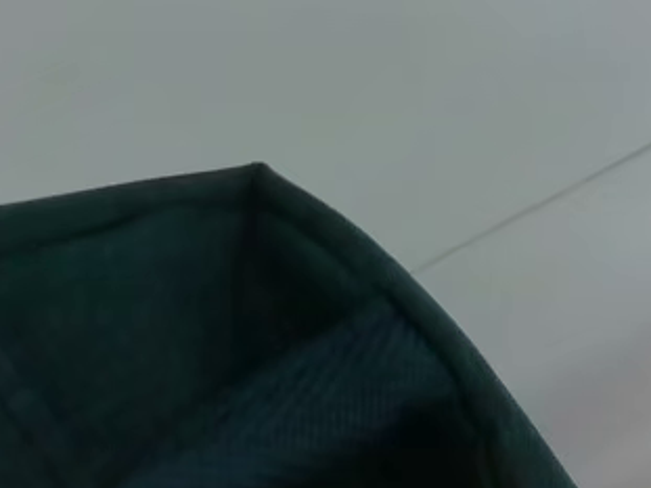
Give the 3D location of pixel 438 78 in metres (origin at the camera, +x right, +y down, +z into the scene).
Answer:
(0.053, -0.077, 0.594)

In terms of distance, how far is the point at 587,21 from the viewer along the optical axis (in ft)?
1.999

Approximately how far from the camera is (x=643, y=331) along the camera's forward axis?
37.05 inches

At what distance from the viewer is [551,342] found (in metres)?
0.883

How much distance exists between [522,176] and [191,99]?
0.229 m

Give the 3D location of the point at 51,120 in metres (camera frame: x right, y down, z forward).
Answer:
(-0.111, -0.050, 0.510)

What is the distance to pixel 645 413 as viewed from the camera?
108.6 cm

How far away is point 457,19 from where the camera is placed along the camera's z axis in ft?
1.861

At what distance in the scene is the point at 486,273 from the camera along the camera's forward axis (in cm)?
76.5

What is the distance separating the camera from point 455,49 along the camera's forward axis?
1.911ft

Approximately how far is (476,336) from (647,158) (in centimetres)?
16.5

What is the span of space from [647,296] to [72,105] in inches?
20.03

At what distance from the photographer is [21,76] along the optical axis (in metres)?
0.484

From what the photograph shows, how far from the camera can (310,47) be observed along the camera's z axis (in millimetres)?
540

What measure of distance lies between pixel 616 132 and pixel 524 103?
0.280ft

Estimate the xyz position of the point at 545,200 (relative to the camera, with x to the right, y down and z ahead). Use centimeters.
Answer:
(12.3, -2.5, 72.4)

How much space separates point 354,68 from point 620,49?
0.155 m
